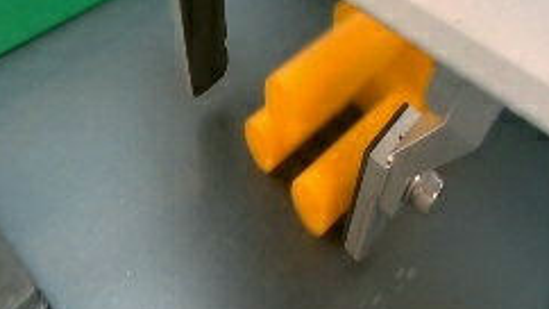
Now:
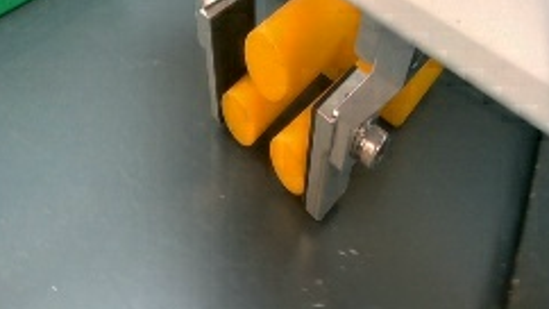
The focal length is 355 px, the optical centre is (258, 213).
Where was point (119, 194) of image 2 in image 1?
[186, 193]
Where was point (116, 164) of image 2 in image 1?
[184, 164]
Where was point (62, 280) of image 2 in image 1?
[134, 268]
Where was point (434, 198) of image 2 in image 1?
[492, 231]
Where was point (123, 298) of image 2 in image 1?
[190, 292]
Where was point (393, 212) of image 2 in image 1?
[450, 240]
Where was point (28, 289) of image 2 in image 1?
[104, 272]
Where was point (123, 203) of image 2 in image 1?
[190, 202]
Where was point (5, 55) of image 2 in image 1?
[83, 52]
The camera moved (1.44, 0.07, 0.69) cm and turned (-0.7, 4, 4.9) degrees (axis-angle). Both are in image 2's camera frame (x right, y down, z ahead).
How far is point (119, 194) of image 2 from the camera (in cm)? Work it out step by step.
Match in image 1: (186, 193)
Lens distortion: small
Without the rotation = (186, 193) rotated by (0.7, -4, -4.9) degrees = (158, 196)
Shift in x = 158 - 119 = 39 px
Pixels from centre = 158 - 258 = -100 px
Depth = (focal length * move right - pixels from centre * move ahead) / shift = (355 * 1.44 - (-100) * 0.69) / 39 = (511.2 - (-69)) / 39 = 580.2 / 39 = 14.9 cm
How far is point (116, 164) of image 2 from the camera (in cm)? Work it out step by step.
Match in image 1: (184, 164)
Lens distortion: small, but non-square pixels can throw off triangulation
Estimated depth ≈ 15.0 cm
